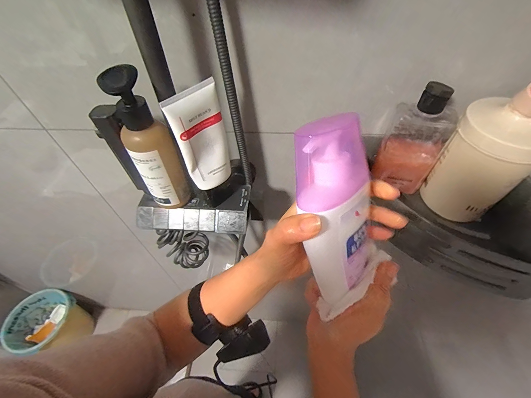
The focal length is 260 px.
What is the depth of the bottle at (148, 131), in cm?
34.3
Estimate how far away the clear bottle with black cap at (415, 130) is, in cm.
36.8
